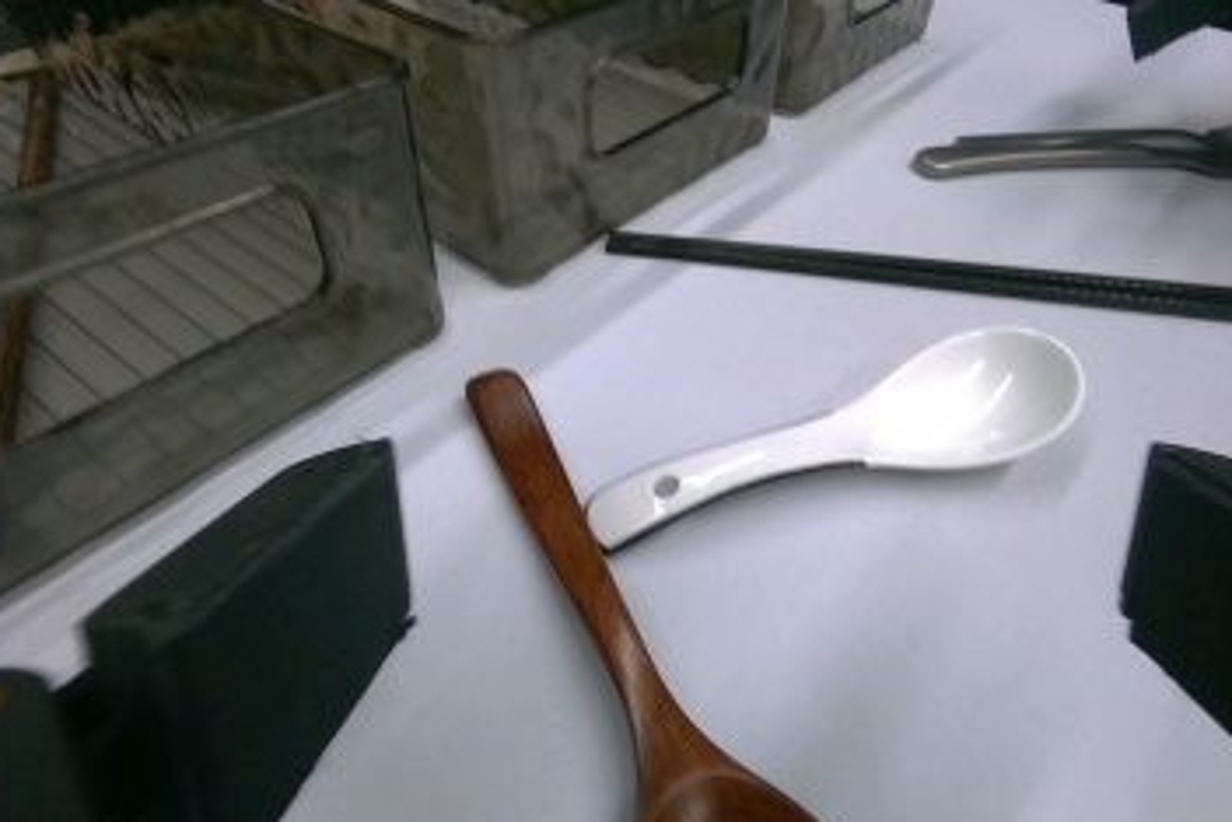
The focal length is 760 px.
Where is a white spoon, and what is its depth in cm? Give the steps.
Location: (978, 404)
Edges: (597, 494), (1079, 374)
Apparent size = √((1079 - 597)² + (494 - 374)²) = 497 px
Actual size ≈ 12.9 cm
Depth = focal length · actual size / apparent size = 760 · 12.9 / 497 = 19.7 cm
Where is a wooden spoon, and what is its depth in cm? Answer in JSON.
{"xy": [705, 799], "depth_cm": 13.0}
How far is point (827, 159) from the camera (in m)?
0.32
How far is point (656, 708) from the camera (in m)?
0.14
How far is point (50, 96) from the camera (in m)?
0.30
